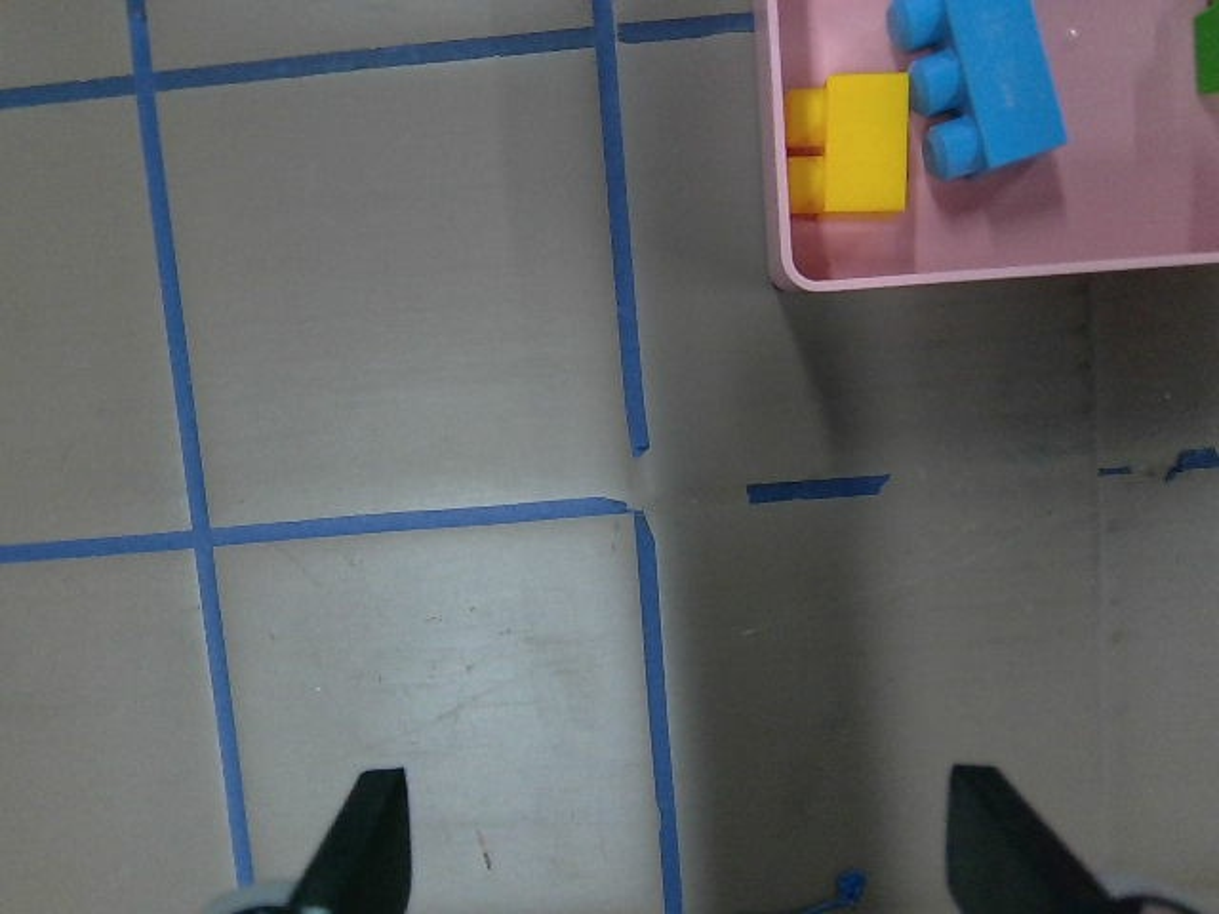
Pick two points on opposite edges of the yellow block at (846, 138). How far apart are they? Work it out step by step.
Real span ≈ 6.4 cm
Endpoints: (845, 74), (849, 211)
Apparent span = √((849 - 845)² + (211 - 74)²) = 137 px
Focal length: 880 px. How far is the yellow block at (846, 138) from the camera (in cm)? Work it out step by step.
Depth = focal length × real span / apparent span = 880 × 6.4 / 137 = 41.1 cm
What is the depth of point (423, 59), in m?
0.456
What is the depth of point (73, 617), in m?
0.495
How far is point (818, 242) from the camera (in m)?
0.453
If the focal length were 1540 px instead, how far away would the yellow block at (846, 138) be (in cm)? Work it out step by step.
Depth = focal length × real span / apparent span = 1540 × 6.4 / 137 = 71.9 cm
